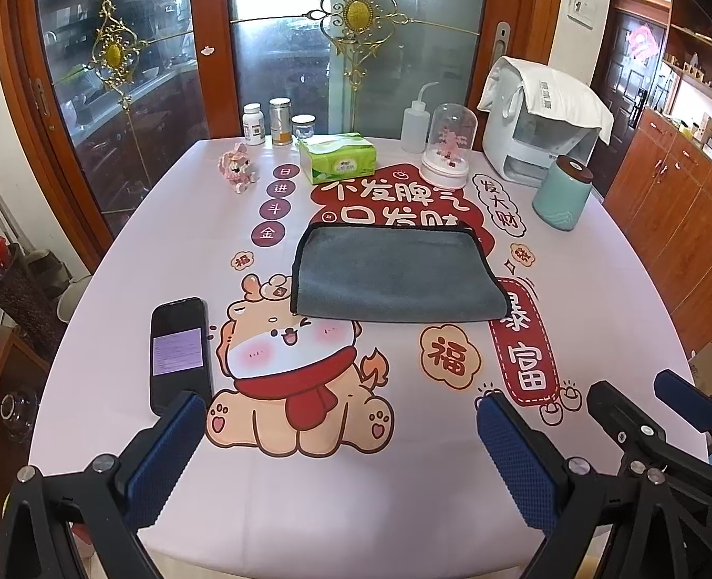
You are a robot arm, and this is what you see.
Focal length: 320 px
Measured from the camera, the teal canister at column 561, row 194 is fifty-four centimetres away.
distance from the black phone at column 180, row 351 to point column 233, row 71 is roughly sixty-nine centimetres
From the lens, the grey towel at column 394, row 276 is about forty-five centimetres away.
